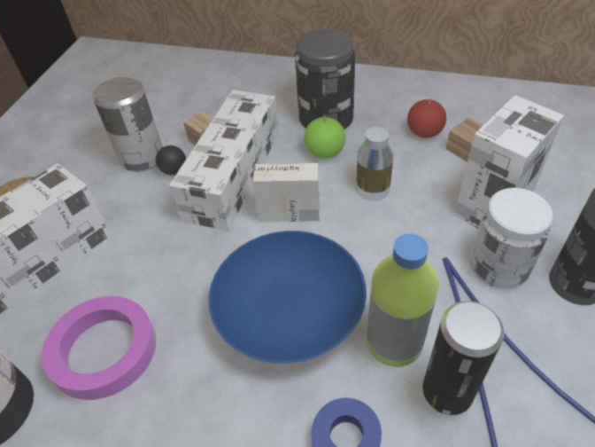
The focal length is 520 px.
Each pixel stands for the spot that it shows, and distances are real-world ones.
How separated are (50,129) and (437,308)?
0.666 meters

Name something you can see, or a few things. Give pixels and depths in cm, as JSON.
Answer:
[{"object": "box", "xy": [226, 160], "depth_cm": 67.9}, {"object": "ball", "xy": [170, 160], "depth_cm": 73.7}, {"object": "bottle", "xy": [374, 165], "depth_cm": 66.2}]

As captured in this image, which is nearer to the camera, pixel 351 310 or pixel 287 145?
pixel 351 310

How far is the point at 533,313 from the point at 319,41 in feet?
1.525

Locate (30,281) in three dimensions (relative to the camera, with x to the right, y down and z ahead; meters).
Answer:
(-0.315, 0.069, 0.635)

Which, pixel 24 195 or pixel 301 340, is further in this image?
pixel 24 195

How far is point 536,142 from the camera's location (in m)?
0.563

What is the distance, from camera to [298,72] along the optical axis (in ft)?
2.458

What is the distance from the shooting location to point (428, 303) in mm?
464

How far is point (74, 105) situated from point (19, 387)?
0.524 m

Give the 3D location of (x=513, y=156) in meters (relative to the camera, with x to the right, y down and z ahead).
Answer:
(0.240, -0.075, 0.560)

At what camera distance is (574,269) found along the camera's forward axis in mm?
553

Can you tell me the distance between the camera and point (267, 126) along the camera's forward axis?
0.762 metres

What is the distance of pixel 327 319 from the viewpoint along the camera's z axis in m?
0.587

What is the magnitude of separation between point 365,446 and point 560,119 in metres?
0.426

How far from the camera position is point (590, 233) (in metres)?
0.513

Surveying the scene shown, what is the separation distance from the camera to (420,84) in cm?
88.9
